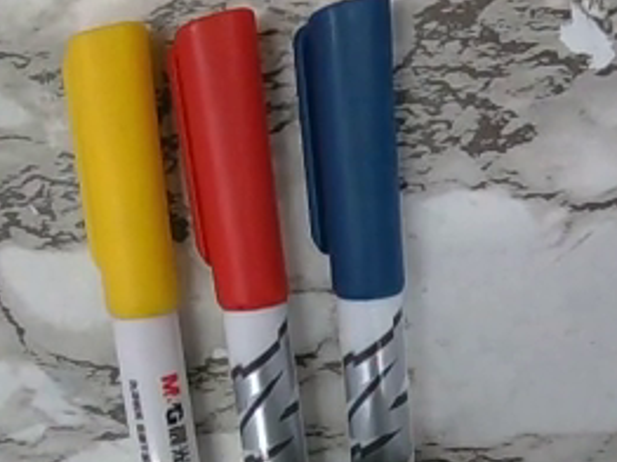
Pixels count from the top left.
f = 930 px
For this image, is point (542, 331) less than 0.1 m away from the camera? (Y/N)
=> N
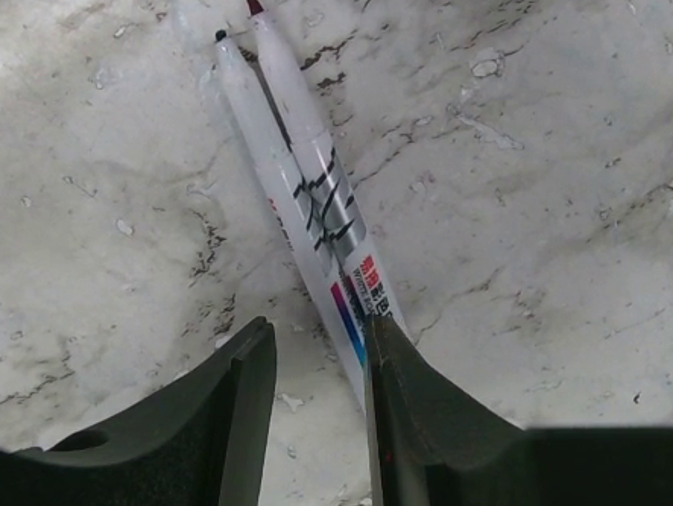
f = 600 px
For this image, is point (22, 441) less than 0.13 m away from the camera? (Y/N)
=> N
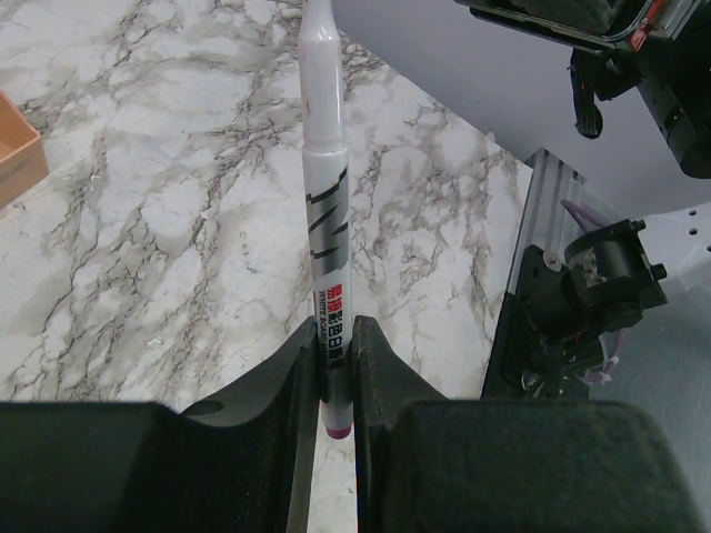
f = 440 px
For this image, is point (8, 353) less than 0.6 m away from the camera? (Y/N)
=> Y
